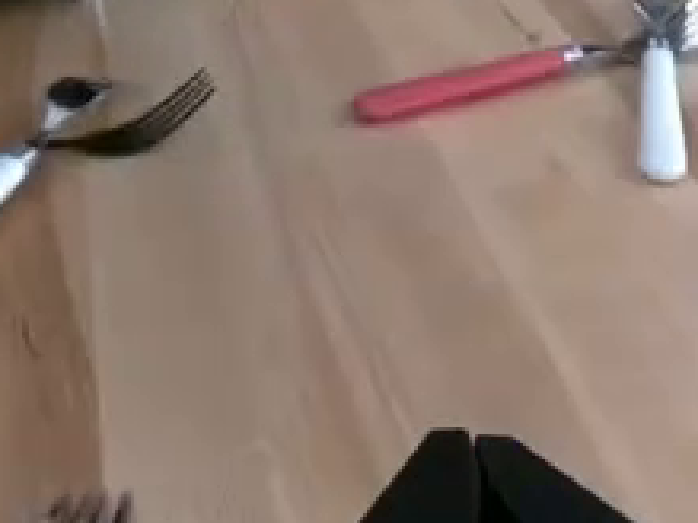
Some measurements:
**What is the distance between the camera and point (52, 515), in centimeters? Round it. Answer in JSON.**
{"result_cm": 27}

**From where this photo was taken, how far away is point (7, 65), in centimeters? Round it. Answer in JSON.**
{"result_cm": 47}

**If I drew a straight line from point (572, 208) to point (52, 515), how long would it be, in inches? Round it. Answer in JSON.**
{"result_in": 8}

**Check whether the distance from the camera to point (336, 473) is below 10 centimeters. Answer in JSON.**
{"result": false}

